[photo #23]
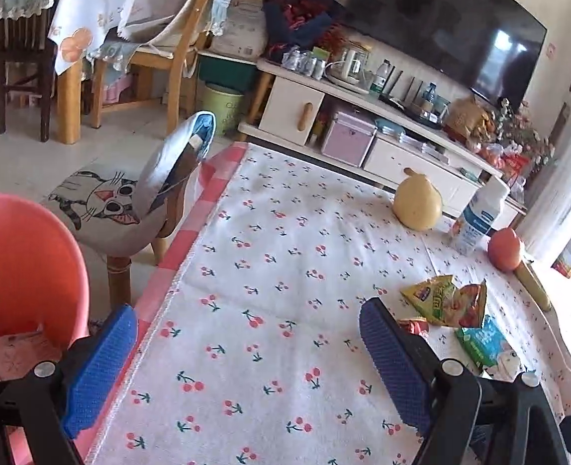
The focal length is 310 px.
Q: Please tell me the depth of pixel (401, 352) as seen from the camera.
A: About 0.08m.
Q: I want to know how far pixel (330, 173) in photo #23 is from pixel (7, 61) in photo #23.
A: My estimate is 1.55m.
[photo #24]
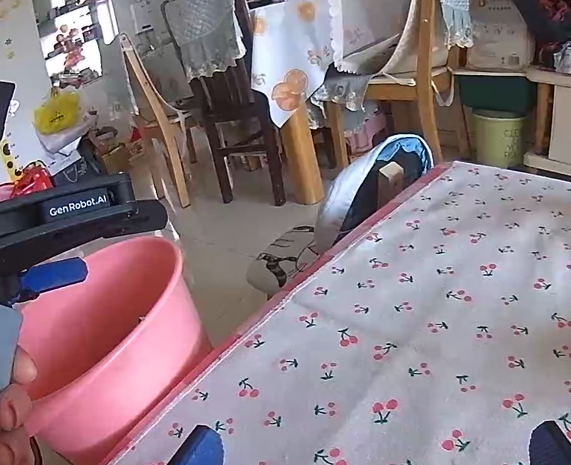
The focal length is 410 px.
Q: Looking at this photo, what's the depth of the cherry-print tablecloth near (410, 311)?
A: The camera is 0.27m from the cherry-print tablecloth near (410, 311).
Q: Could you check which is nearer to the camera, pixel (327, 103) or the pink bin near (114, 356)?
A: That would be the pink bin near (114, 356).
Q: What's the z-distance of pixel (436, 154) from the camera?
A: About 1.37m.
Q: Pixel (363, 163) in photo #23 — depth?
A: Somewhere near 1.48m.
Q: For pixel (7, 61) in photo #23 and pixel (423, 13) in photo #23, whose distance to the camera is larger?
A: Pixel (423, 13) in photo #23 sits farther back.
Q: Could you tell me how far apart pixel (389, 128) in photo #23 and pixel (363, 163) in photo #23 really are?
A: roughly 0.22m
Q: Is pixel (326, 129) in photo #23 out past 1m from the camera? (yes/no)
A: Yes.
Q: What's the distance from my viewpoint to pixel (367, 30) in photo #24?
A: Maybe 1.31m.
